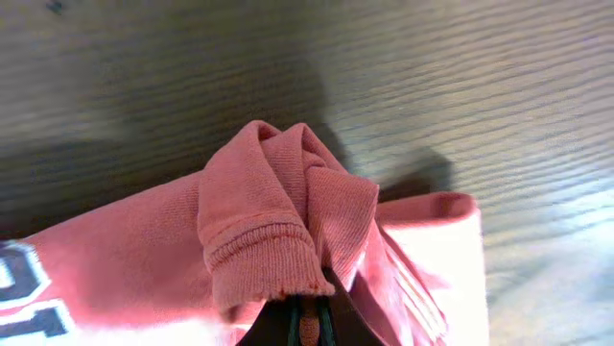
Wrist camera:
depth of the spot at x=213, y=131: 5 inches
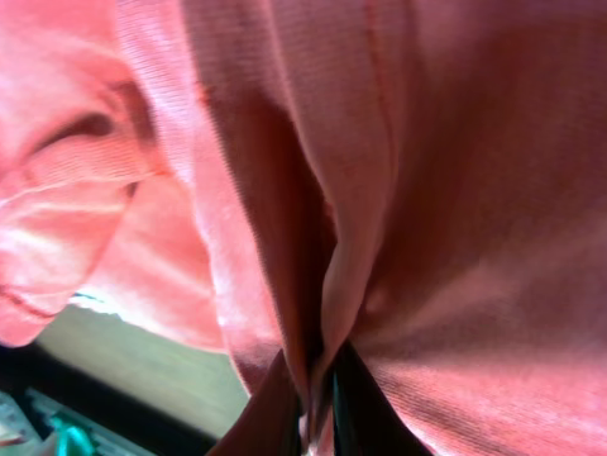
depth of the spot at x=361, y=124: 3 inches
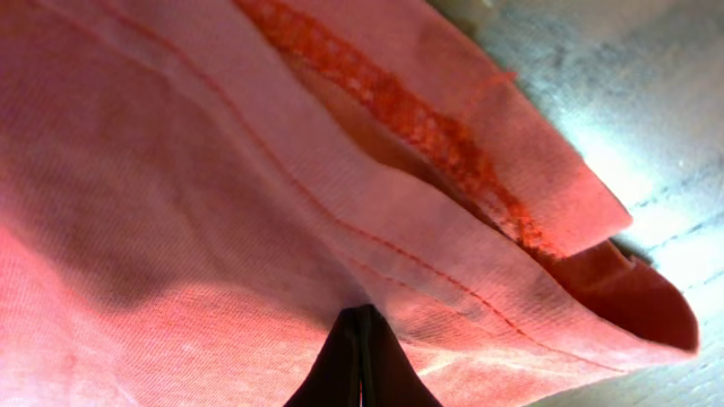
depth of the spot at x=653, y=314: 3 inches
